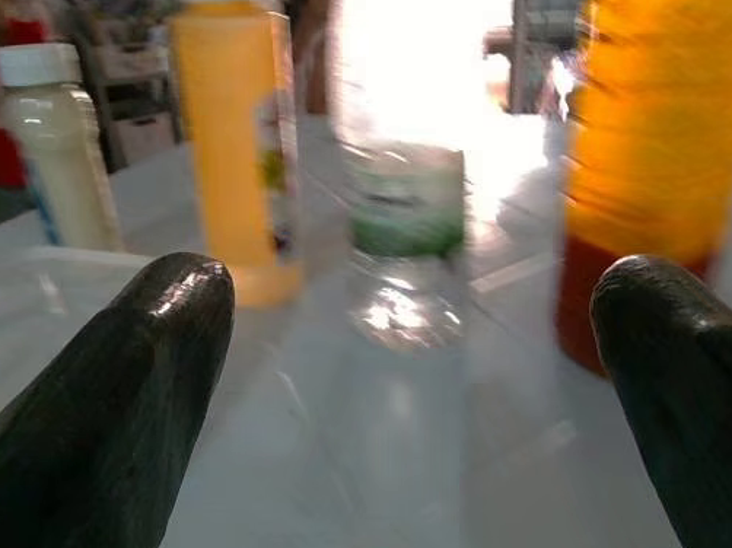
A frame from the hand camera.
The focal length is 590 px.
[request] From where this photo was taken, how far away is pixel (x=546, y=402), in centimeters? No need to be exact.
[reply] The camera is 24 cm from pixel (x=546, y=402).
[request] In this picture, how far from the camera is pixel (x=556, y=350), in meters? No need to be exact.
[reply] 0.27 m from the camera.
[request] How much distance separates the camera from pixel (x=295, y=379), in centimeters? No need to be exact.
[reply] 26 cm from the camera.
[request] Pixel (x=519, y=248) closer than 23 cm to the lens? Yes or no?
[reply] no
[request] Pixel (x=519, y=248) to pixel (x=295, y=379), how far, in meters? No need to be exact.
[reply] Straight line: 0.18 m.
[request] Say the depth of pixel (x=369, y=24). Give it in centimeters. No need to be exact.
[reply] Around 21 cm.
